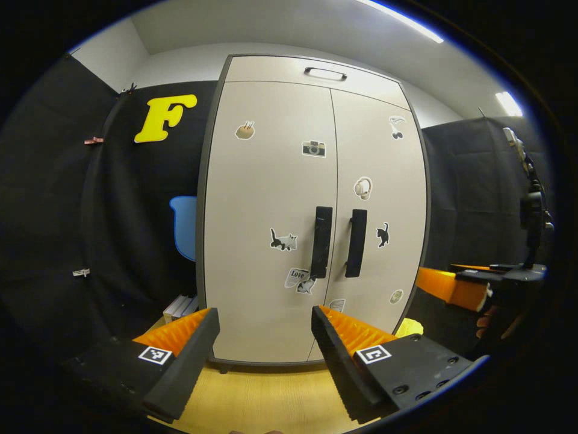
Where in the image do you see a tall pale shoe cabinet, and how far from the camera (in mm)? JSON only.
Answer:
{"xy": [265, 157], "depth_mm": 352}

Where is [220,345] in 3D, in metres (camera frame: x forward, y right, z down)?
(0.358, -0.158, 0.367)

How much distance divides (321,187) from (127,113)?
1.02 metres

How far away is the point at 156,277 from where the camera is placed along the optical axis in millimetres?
678

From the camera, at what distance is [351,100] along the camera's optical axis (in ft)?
1.24

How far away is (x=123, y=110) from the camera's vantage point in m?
0.55

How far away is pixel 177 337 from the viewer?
0.265 ft

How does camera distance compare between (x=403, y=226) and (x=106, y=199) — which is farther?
(x=106, y=199)

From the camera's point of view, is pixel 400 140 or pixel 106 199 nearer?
pixel 400 140

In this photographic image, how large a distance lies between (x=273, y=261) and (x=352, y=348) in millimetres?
291

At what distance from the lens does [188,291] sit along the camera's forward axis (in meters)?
0.72

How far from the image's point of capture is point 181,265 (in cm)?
71.2

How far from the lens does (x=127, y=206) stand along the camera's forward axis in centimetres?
61.5

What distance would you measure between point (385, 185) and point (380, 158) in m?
0.07

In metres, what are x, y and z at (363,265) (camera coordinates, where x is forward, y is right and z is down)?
(0.379, 0.163, 0.115)

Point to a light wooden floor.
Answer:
(265, 398)

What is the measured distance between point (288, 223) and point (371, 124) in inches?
13.07

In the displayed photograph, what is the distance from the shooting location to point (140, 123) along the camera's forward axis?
60.7 cm

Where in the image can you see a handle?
[326,73]
